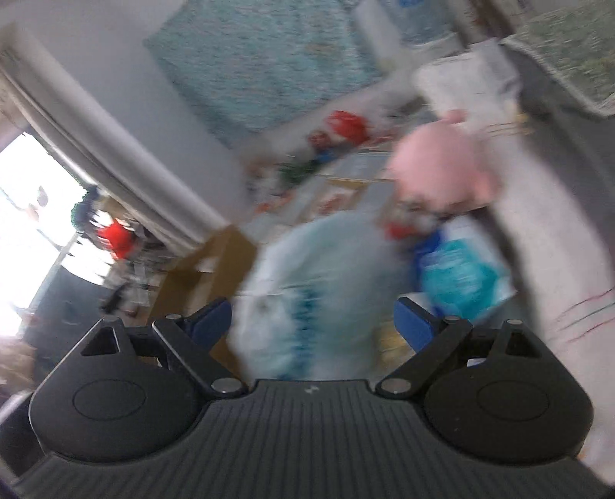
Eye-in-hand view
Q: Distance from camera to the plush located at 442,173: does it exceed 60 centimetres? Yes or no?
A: No.
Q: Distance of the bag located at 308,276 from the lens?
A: 28 centimetres.
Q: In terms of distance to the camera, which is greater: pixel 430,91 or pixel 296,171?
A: Pixel 296,171.
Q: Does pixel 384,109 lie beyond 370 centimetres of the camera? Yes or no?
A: No.
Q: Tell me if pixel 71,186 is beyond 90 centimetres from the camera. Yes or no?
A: Yes.
